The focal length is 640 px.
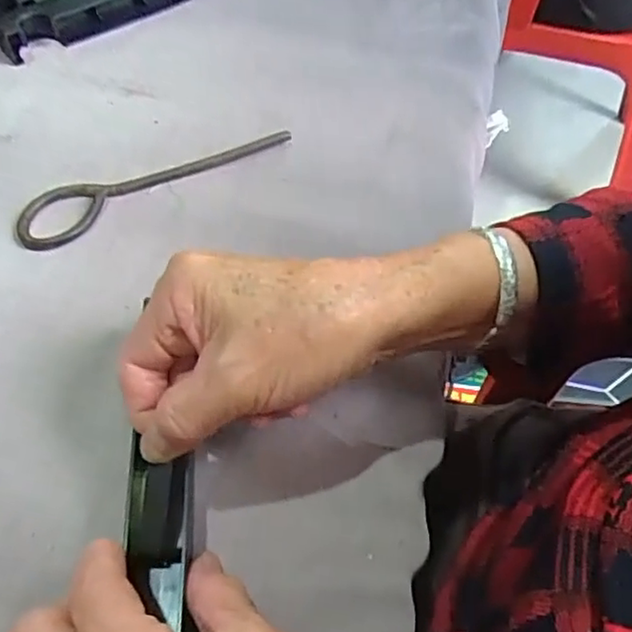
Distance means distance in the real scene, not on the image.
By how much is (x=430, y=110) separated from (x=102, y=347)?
0.27 metres

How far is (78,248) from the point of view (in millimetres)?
368

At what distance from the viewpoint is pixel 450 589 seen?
1.123ft

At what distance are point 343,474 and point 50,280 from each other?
196 mm

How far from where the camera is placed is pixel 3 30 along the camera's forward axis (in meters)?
0.47

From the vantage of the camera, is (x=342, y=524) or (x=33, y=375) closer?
(x=342, y=524)

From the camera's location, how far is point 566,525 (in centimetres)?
27.0

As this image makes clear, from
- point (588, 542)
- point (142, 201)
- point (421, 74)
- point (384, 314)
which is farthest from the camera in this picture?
point (421, 74)

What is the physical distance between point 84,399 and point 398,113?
0.28 m

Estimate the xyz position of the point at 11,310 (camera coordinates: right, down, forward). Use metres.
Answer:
(-0.163, -0.003, 0.344)

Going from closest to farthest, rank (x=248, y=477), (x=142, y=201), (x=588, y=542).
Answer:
(x=588, y=542) < (x=248, y=477) < (x=142, y=201)

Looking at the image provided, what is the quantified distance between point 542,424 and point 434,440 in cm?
12.4

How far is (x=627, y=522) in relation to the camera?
24.0 centimetres

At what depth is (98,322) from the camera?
339mm

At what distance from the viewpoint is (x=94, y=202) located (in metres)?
0.39

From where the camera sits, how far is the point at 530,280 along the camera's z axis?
270 mm

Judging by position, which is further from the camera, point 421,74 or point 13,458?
point 421,74

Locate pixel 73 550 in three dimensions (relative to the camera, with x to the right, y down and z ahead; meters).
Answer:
(-0.103, 0.099, 0.269)

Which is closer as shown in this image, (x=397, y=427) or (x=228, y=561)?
(x=228, y=561)

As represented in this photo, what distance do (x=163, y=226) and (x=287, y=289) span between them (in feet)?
0.58

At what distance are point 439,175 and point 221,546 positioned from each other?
285 millimetres

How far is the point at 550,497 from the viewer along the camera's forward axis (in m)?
0.33

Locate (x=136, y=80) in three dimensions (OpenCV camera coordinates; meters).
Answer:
(-0.127, -0.166, 0.460)
